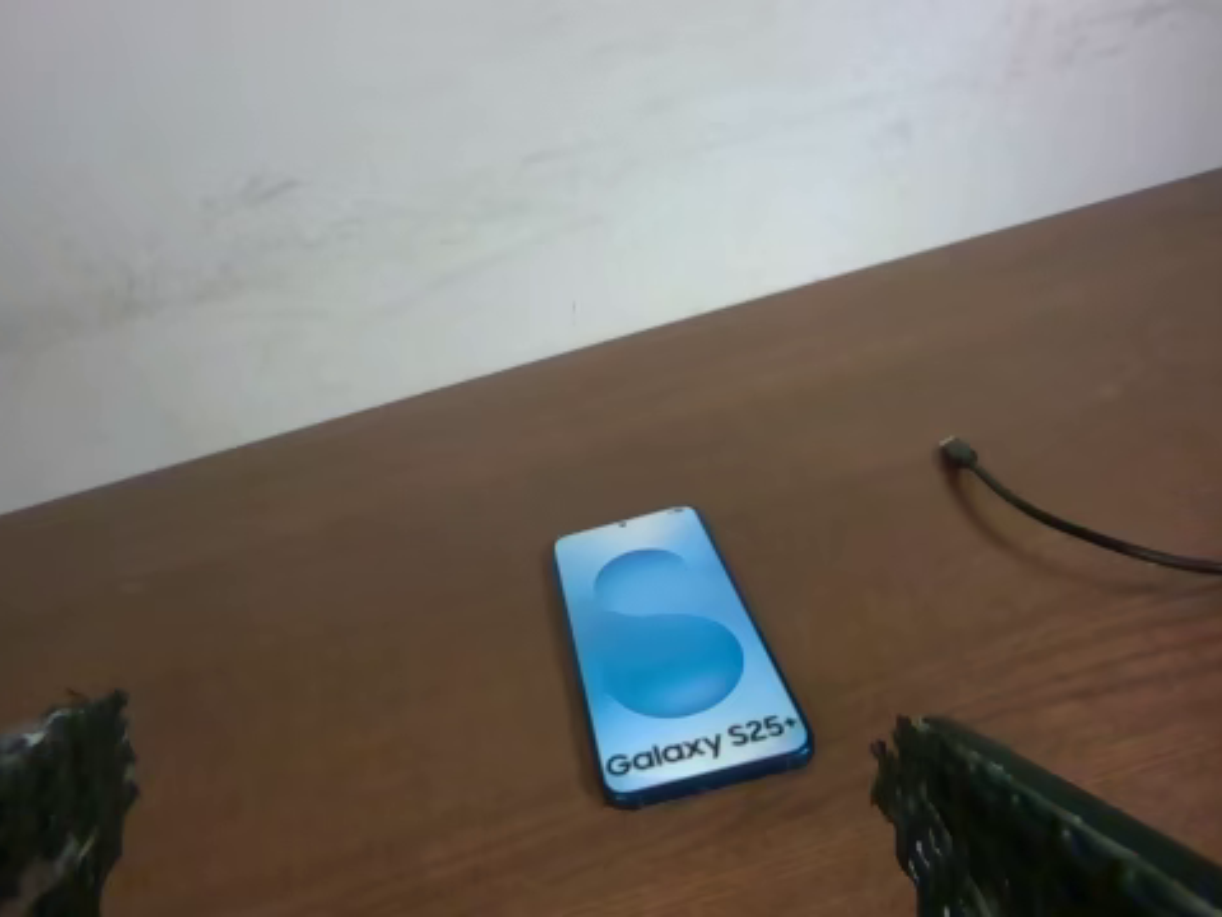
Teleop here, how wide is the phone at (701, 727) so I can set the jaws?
2.8 in.

